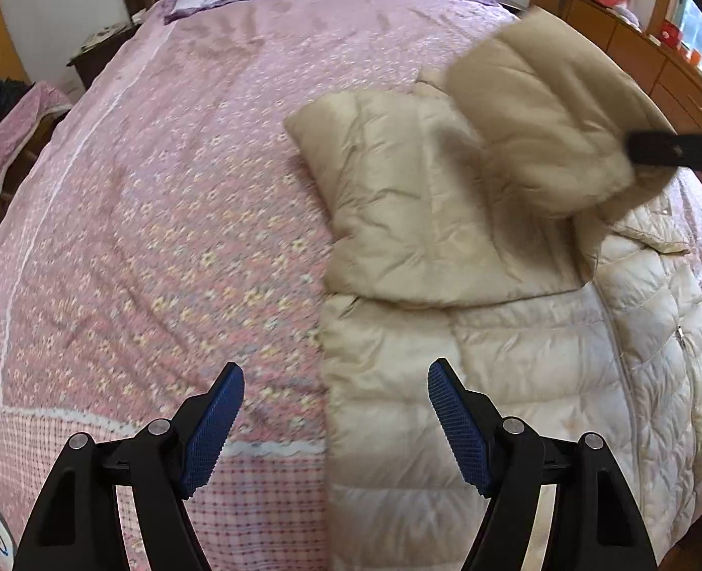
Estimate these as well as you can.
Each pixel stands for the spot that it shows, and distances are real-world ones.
distance from point (125, 391) to point (373, 92): 0.282 m
depth of point (390, 59): 0.385 m
closer to camera (point (458, 438) vs point (214, 186)): point (458, 438)
closer one (point (373, 92), point (125, 391)): point (125, 391)
point (440, 319) distance to camera: 0.173 m
